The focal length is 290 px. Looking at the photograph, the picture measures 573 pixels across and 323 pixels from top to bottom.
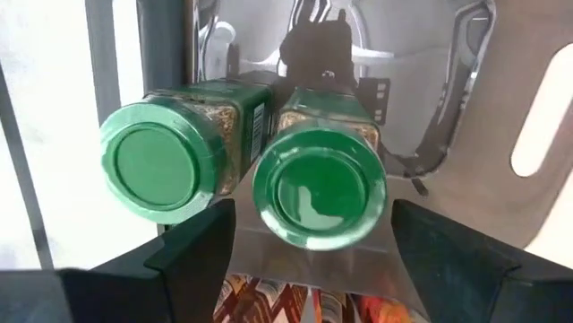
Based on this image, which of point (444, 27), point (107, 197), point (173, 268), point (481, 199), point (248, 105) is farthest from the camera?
point (107, 197)

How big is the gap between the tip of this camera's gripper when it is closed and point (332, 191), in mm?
21

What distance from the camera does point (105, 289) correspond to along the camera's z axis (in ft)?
0.139

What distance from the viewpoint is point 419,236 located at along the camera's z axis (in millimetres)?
90

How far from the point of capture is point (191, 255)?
0.069 meters

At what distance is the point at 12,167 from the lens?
0.239 metres

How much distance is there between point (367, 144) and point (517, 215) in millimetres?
186

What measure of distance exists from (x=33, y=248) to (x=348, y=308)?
29.1cm

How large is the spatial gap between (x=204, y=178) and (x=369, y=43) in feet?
0.451

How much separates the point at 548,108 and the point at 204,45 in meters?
0.223

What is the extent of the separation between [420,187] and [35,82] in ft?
0.953

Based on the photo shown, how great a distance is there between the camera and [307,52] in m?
0.184

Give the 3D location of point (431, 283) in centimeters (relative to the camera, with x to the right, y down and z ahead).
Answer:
(4.2, 3.5, 8.5)

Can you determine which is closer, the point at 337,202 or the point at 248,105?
the point at 337,202

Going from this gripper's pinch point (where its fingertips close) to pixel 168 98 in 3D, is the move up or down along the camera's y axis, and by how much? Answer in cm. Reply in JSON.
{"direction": "up", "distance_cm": 4.3}

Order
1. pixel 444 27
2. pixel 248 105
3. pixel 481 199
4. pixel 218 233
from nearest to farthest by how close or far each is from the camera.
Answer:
pixel 218 233 → pixel 248 105 → pixel 444 27 → pixel 481 199

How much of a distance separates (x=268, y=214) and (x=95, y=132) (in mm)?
192

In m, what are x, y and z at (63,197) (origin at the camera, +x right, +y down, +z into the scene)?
(-0.193, 0.028, 0.245)

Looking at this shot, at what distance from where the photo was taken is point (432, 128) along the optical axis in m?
0.193

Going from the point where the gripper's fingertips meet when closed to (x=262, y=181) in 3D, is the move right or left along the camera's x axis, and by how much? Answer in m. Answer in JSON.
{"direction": "left", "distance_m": 0.019}

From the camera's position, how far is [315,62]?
0.609 feet

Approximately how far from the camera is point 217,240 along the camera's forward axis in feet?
0.277

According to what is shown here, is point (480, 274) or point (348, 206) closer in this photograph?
point (480, 274)

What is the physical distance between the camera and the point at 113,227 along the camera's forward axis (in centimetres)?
25.0

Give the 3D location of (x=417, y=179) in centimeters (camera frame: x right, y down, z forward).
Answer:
(9.2, 1.1, 20.6)

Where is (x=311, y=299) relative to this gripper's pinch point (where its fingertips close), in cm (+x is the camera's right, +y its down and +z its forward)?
(0.5, 7.2, 8.6)
